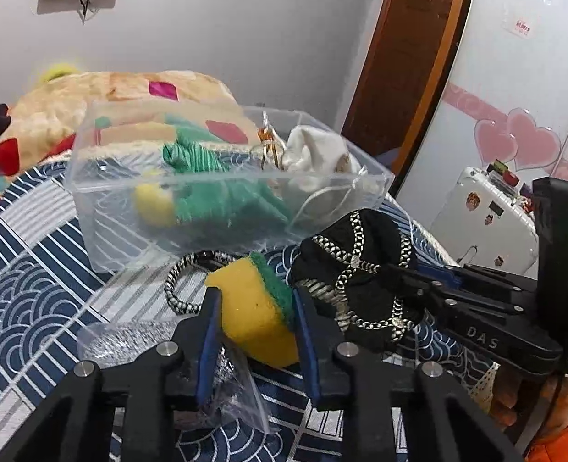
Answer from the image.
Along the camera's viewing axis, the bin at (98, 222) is 13.4 cm out.
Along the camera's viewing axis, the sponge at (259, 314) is 11.4 cm out.
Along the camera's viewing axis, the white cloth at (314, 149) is 22.9 cm out.
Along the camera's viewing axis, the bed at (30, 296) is 12.2 cm out.
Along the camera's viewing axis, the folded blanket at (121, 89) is 56.9 cm out.
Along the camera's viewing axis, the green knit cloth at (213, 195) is 16.3 cm out.
